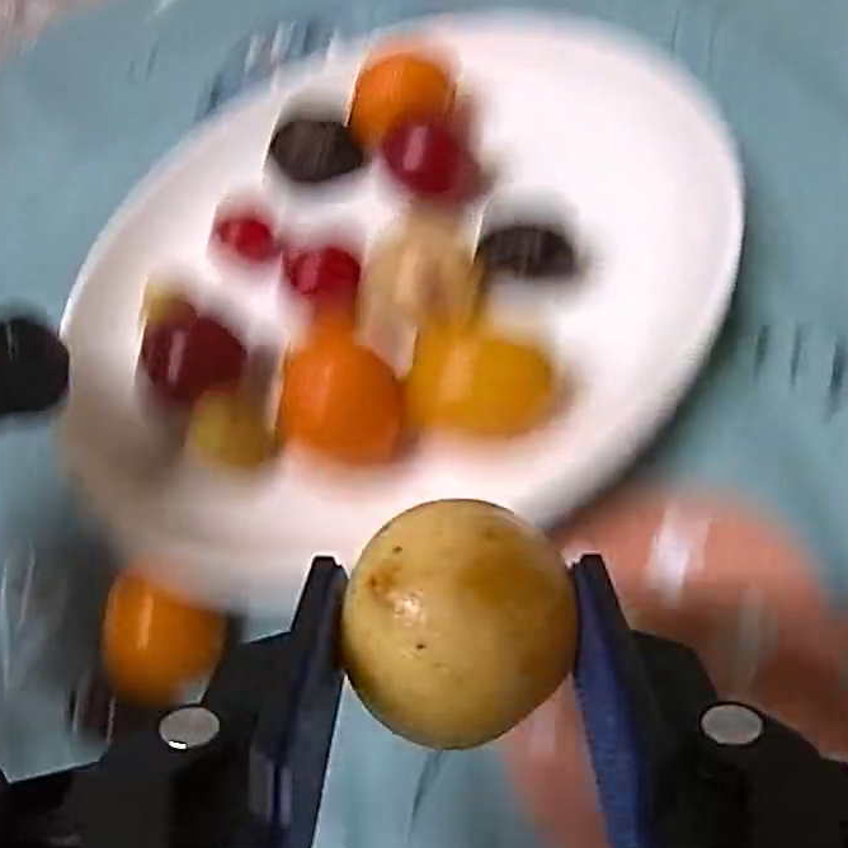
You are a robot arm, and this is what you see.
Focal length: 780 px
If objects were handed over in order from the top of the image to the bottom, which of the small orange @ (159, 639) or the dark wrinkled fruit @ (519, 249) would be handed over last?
the small orange
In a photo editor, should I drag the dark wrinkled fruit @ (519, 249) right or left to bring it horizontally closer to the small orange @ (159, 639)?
left
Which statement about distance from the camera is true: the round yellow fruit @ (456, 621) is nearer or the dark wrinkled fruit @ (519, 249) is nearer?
the round yellow fruit is nearer
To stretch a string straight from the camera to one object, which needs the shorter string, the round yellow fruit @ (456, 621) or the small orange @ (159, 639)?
the round yellow fruit
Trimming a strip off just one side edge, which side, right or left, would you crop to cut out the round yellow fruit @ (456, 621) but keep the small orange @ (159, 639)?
right
